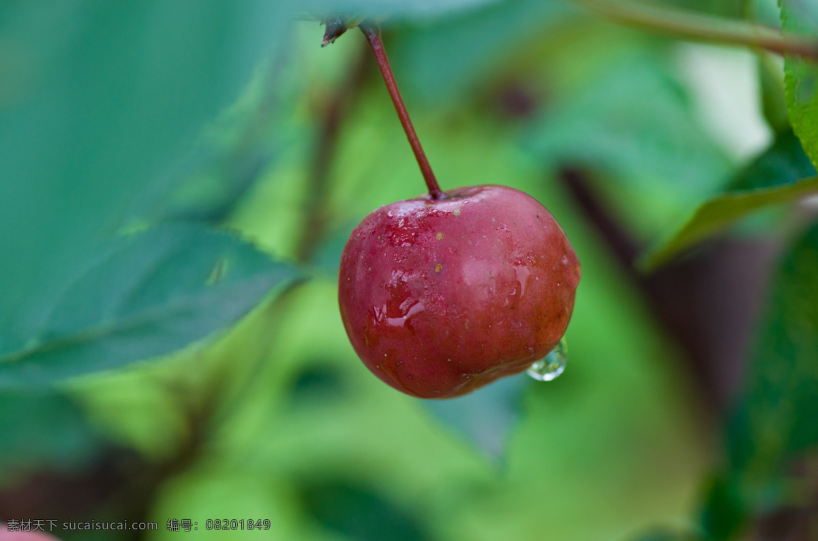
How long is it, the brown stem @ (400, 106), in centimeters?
2.0
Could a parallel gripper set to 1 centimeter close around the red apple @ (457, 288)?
No
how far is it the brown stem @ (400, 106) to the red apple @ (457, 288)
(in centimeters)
2.0
